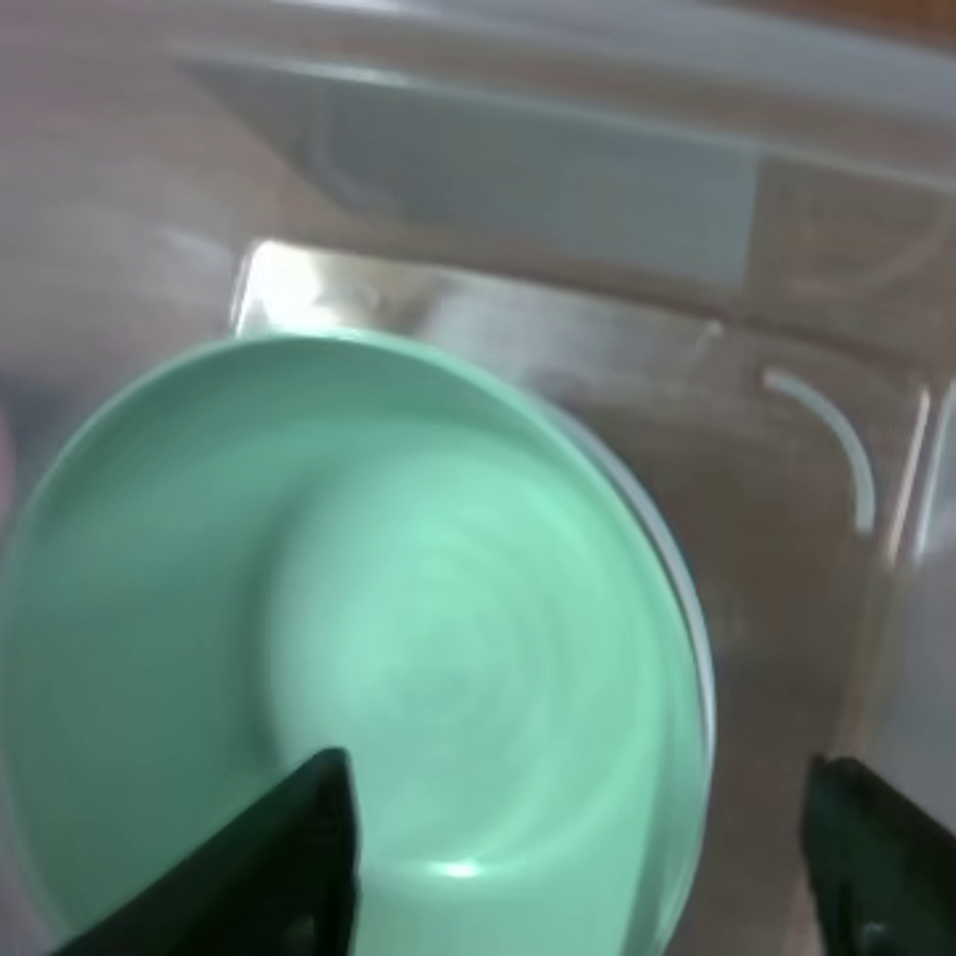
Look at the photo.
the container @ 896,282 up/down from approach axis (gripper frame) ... up: 33 millimeters
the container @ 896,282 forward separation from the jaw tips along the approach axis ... 110 millimeters
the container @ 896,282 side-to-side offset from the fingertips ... right: 61 millimeters
